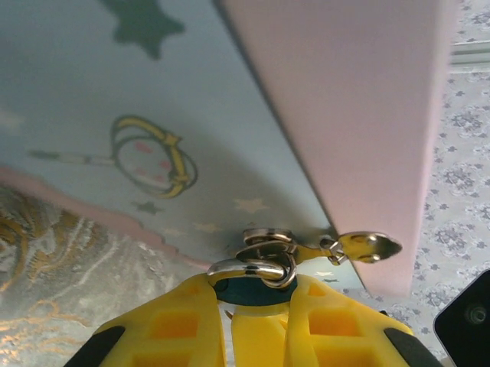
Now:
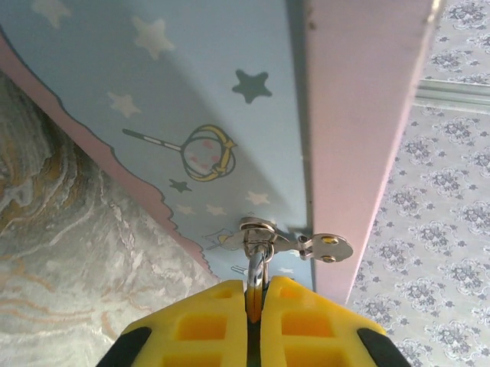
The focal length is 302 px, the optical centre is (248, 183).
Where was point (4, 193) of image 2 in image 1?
[29, 245]
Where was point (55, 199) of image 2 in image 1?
[78, 241]
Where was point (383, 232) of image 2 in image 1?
[436, 216]
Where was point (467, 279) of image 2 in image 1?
out of view
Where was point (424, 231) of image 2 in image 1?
[485, 210]
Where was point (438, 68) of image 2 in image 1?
[481, 28]
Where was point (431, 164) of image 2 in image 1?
[485, 135]
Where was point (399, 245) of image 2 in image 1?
[456, 227]
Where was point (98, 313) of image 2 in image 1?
hidden
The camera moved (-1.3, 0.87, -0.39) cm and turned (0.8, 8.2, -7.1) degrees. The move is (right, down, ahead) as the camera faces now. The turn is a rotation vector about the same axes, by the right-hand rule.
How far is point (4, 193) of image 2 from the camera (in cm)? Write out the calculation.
Same point in image 1: (29, 245)
Lens distortion: small
With the camera's turn undone = (29, 245) rotated by (-0.8, -8.2, 7.1) degrees = (-53, 224)
Disparity in x = -53 − 4 = -57 px
Pixels from centre = -53 − 248 = -301 px
Depth = (focal length × move right − pixels from centre × move ahead) ÷ disparity = (302 × (-1.3) − (-301) × (-0.39)) ÷ (-57) = (-392.6 − 117.39) ÷ (-57) = -509.99 ÷ (-57) = 8.9 cm
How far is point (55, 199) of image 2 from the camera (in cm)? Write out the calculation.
Same point in image 1: (78, 241)
Lens distortion: small
With the camera's turn undone = (78, 241) rotated by (-0.8, -8.2, 7.1) degrees = (8, 225)
Disparity in x = 8 − 55 = -47 px
Pixels from centre = 8 − 248 = -240 px
Depth = (focal length × move right − pixels from centre × move ahead) ÷ disparity = (302 × (-1.3) − (-240) × (-0.39)) ÷ (-47) = (-392.6 − 93.6) ÷ (-47) = -486.2 ÷ (-47) = 10.3 cm
